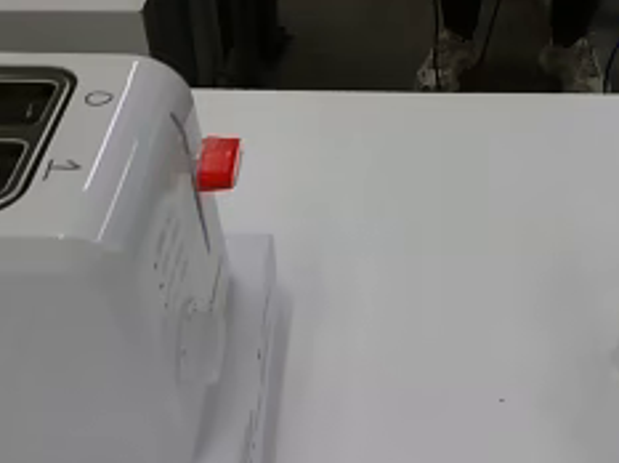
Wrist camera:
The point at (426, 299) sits 0.616 m from the camera.
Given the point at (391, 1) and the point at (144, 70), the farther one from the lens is the point at (391, 1).
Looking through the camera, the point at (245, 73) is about 1.874 m away.
